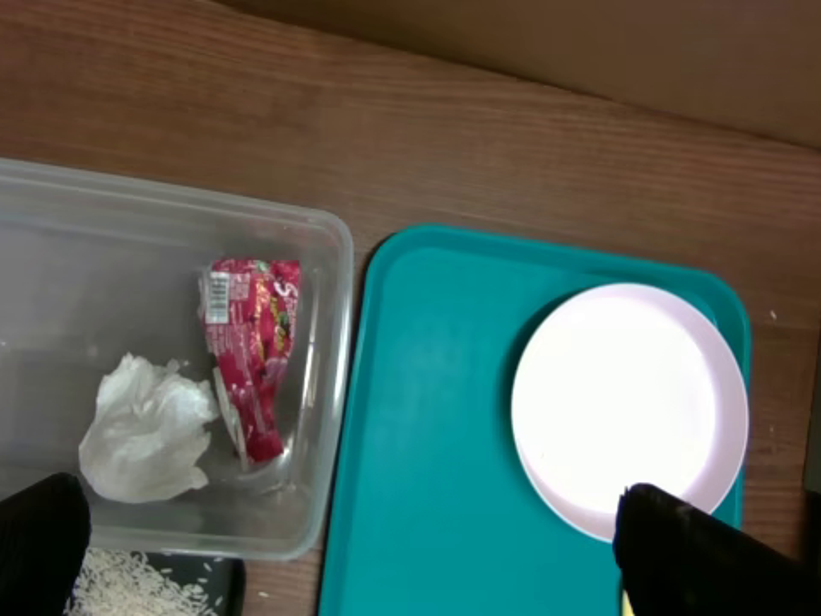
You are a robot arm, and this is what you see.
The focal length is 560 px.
If this photo were rotated 90 degrees clockwise, would the red snack wrapper end up nearer the bottom or top?
Answer: Top.
If a tool sits on the left side of the red snack wrapper in the camera's view and pushes it sideways, will the red snack wrapper move away from the gripper?
Answer: No.
